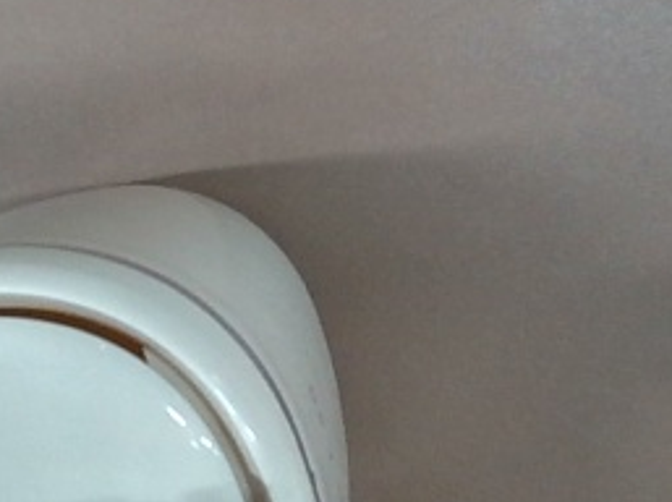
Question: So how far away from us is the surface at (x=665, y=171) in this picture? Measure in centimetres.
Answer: Roughly 29cm from the viewpoint.

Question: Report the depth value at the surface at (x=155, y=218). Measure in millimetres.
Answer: That's 248mm.

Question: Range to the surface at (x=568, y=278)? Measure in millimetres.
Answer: Close to 302mm.

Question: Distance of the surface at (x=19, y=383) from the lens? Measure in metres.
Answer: 0.17m, roughly.

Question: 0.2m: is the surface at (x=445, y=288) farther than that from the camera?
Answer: yes

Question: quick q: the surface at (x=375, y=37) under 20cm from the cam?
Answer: no

